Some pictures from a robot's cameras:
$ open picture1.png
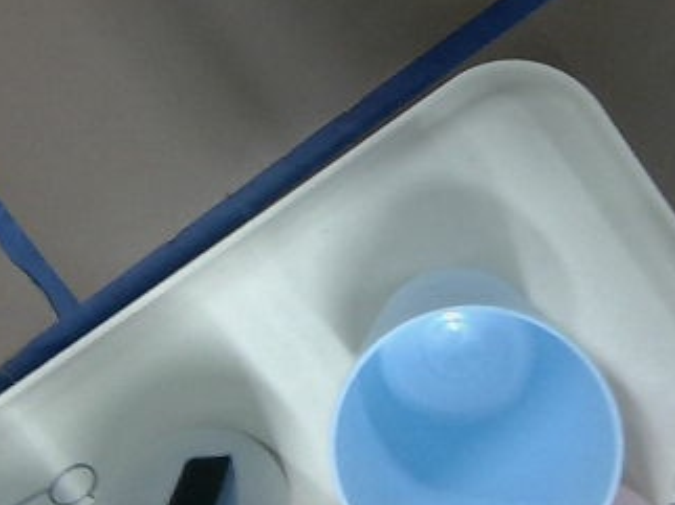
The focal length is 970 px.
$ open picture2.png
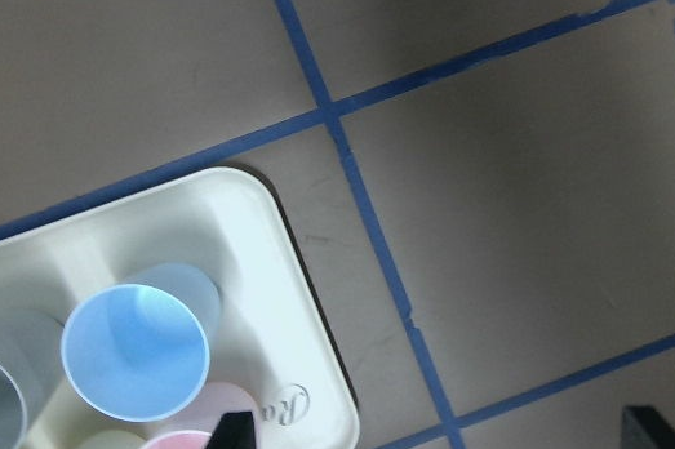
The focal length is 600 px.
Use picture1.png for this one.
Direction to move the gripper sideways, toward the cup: right.
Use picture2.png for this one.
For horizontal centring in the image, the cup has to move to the right.
